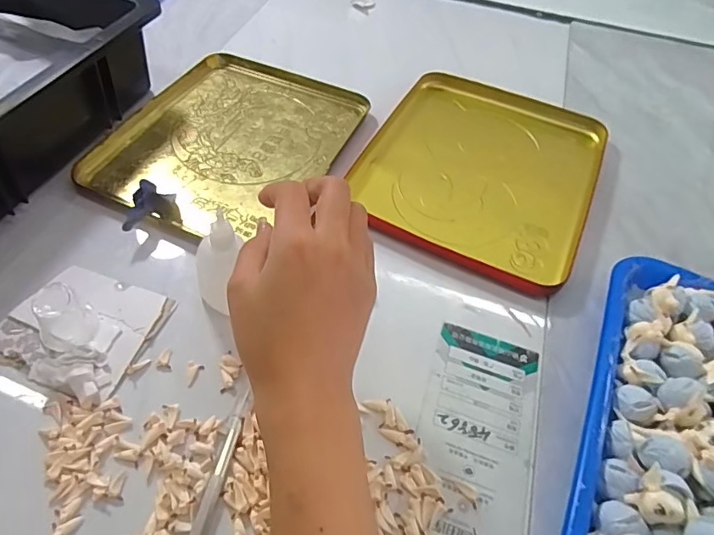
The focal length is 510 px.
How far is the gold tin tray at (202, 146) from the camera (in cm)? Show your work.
Edges: (71, 176), (368, 101)
Physical span ~ 30.5 cm
Span in pixels = sqrt((368 - 71)**2 + (176 - 101)**2) = 306 px
Distance from the camera = focal length * physical span / span in pixels = 510 * 30.5 / 306 = 50.8 cm
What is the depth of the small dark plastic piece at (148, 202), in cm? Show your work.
Edges: (122, 224), (181, 224)
Physical span ~ 5.0 cm
Span in pixels = 181 - 122 = 59 px
Distance from the camera = focal length * physical span / span in pixels = 510 * 5.0 / 59 = 43.2 cm
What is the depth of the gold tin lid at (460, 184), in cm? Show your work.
Edges: (353, 163), (581, 240)
Physical span ~ 23.1 cm
Span in pixels = sqrt((581 - 353)**2 + (240 - 163)**2) = 241 px
Distance from the camera = focal length * physical span / span in pixels = 510 * 23.1 / 241 = 48.9 cm
